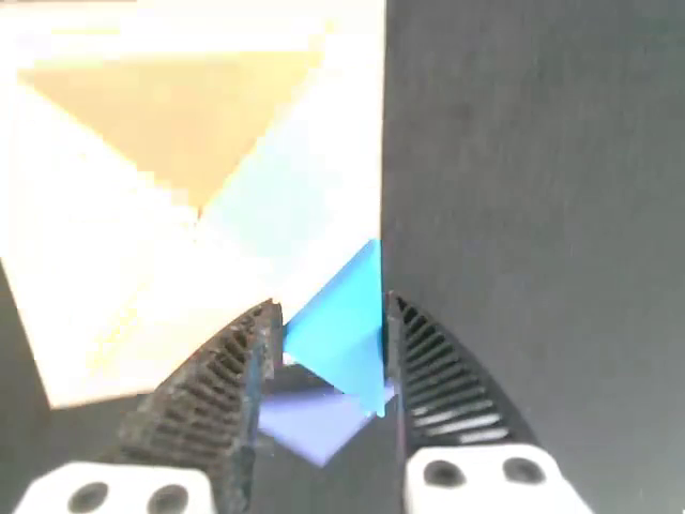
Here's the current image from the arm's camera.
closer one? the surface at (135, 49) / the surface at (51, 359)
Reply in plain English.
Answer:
Checking the surface at (135, 49) against the surface at (51, 359), the one with less depth is the surface at (135, 49).
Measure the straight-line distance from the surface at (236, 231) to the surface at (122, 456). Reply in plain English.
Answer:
The estimated distance from the surface at (122, 456) to the surface at (236, 231) is 96 millimeters.
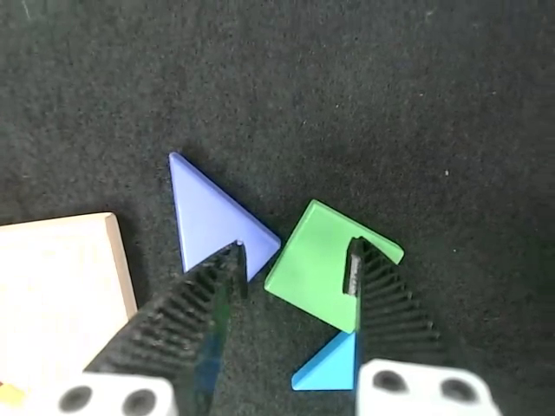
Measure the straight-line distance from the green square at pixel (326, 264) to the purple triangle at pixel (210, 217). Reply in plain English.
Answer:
The estimated distance from the purple triangle at pixel (210, 217) to the green square at pixel (326, 264) is 42 millimeters.
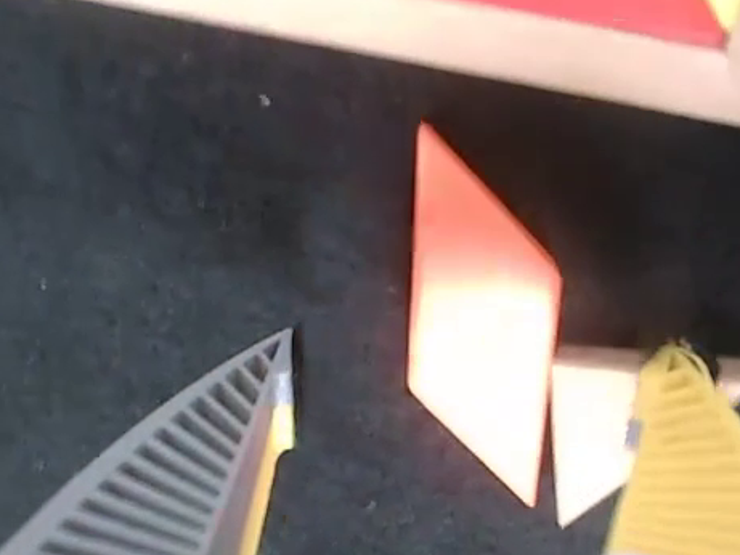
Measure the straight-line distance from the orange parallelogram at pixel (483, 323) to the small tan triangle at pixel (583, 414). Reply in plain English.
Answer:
The estimated distance from the small tan triangle at pixel (583, 414) to the orange parallelogram at pixel (483, 323) is 28 millimeters.
